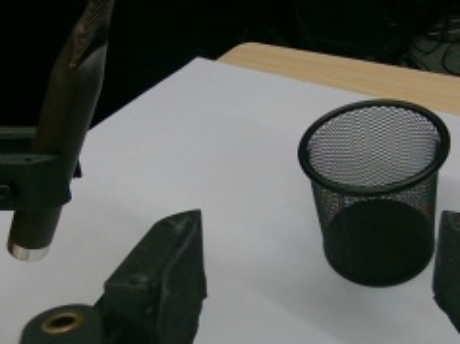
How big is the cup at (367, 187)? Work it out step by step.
Real size ≈ 12.6 cm
Opposite edges: (353, 281), (381, 99)
Apparent size = √((381 − 353)² + (281 − 99)²) = 184 px
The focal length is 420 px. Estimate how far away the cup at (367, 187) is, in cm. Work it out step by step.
Depth = focal length × real size ÷ apparent size = 420 × 12.6 ÷ 184 = 28.8 cm
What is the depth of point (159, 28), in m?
1.410
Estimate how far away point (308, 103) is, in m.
0.480
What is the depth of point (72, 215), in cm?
42.1
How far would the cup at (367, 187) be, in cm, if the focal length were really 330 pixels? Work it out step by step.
Depth = focal length × real size ÷ apparent size = 330 × 12.6 ÷ 184 = 22.6 cm
